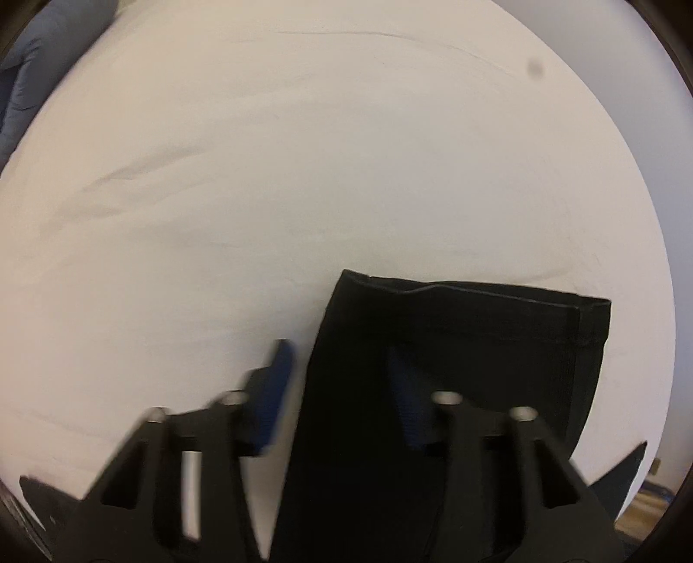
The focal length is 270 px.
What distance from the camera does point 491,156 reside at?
0.511ft

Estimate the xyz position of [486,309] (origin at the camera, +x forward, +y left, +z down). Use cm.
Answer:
(13.4, -7.7, 1.4)

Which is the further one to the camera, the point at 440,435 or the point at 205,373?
the point at 205,373

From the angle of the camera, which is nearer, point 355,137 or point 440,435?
point 440,435

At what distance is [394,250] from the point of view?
14.3 centimetres

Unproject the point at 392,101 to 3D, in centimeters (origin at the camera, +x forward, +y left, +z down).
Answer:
(16.5, -3.4, -13.4)

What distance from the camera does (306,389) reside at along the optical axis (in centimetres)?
13.0

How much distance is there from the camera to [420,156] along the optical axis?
154mm

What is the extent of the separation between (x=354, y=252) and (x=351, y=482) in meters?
0.128

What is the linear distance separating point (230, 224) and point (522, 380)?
0.198 m

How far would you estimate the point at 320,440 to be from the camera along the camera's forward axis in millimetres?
124

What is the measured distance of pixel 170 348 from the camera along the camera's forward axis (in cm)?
13.2

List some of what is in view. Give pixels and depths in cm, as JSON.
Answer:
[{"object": "white bed sheet", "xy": [302, 151], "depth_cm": 15.5}]

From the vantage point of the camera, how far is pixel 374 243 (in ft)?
0.471

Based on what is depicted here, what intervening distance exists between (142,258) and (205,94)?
0.149 m

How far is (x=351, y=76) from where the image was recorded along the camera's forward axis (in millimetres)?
170

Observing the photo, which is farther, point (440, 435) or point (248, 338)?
point (248, 338)

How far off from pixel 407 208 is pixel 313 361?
0.098 meters
